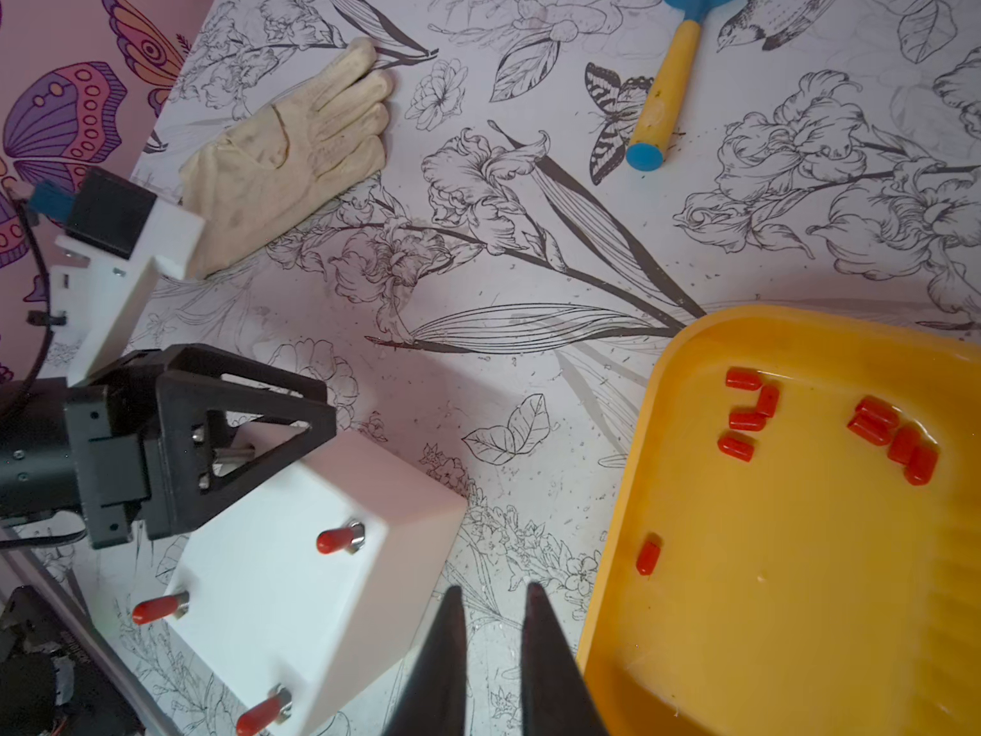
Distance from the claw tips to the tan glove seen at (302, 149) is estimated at 434 mm.
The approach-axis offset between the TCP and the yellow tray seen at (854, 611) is 88 mm.
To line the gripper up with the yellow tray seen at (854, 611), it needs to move 190 mm to the right.
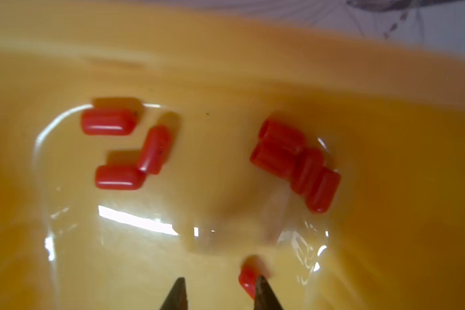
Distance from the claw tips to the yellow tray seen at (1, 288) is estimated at 87 mm.
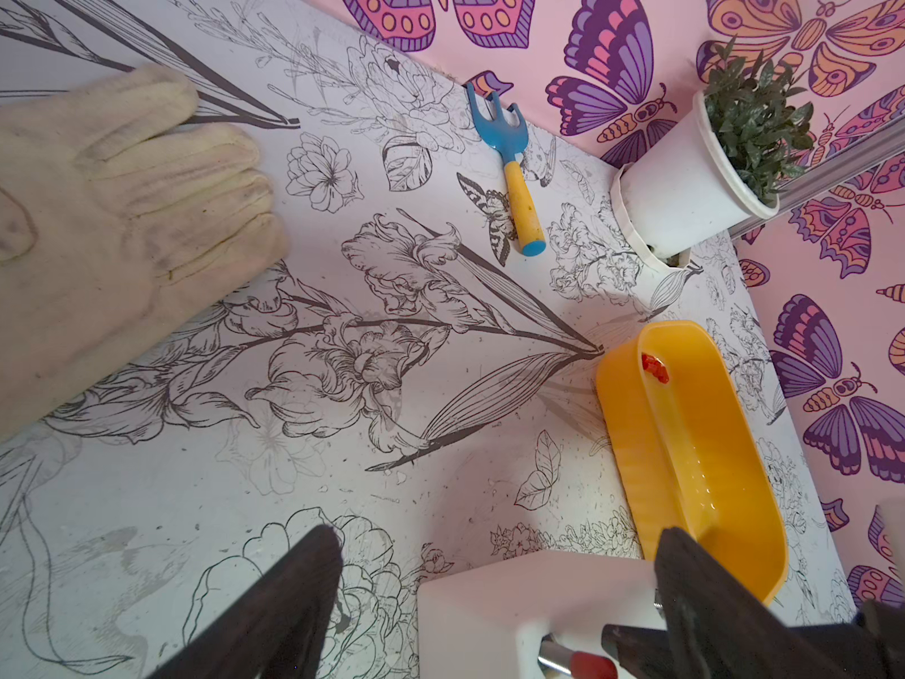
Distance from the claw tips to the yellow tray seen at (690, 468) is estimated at 419 mm.
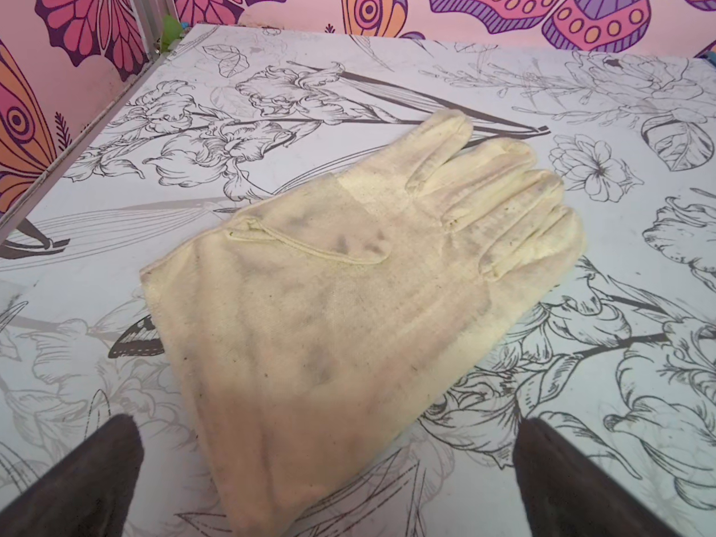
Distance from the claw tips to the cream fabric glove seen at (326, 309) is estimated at 93 mm.
